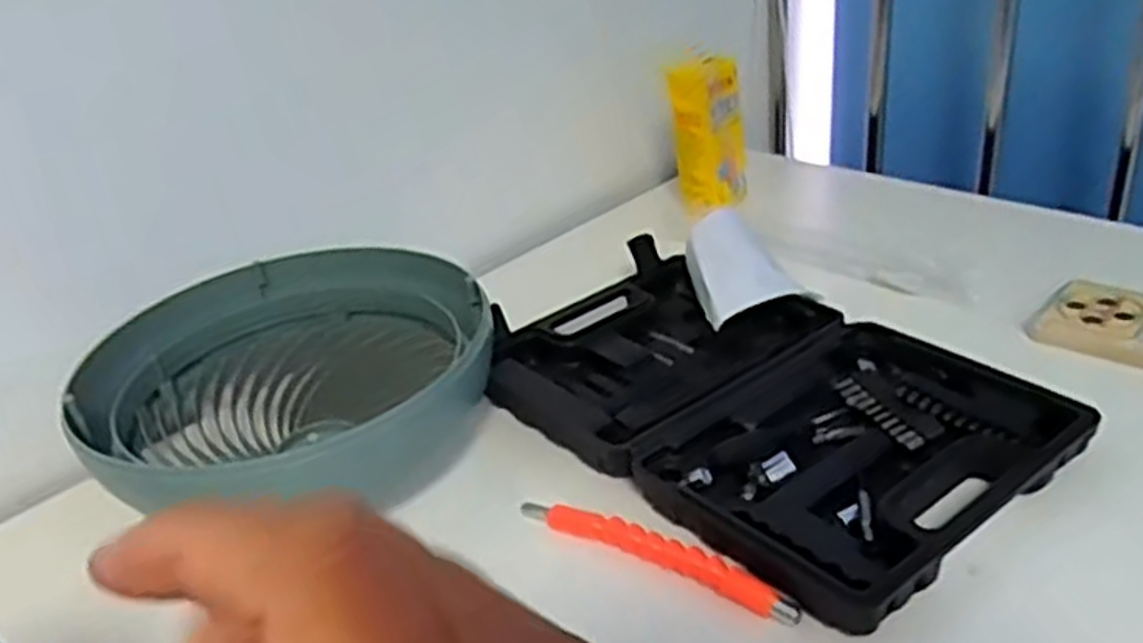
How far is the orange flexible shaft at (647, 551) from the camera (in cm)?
51.3
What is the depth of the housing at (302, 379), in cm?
62.5
